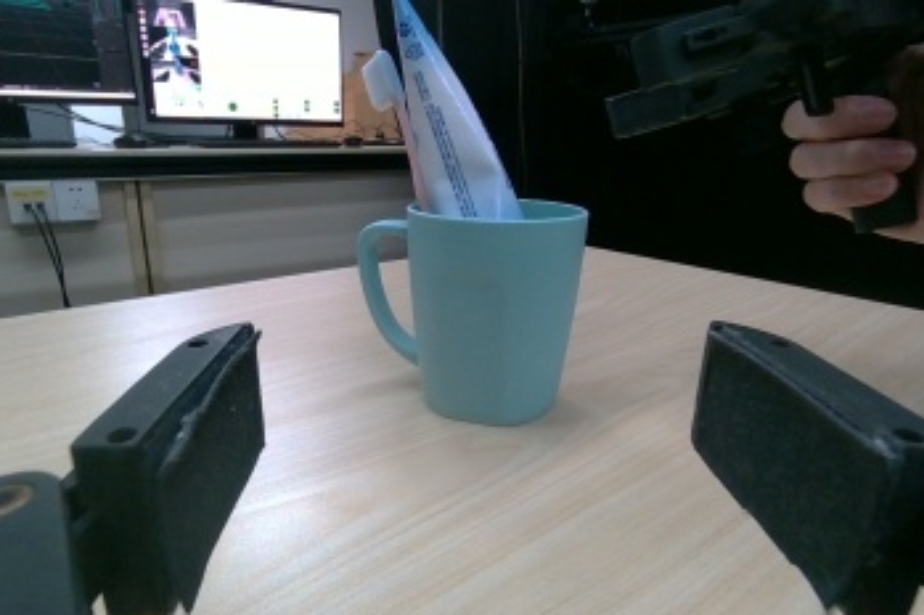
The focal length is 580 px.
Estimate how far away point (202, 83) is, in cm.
161.8
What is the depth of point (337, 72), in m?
1.796
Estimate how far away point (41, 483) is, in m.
0.062
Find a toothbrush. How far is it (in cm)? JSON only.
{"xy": [379, 72], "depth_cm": 27.5}
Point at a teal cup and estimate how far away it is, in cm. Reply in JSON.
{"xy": [493, 269], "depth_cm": 25.1}
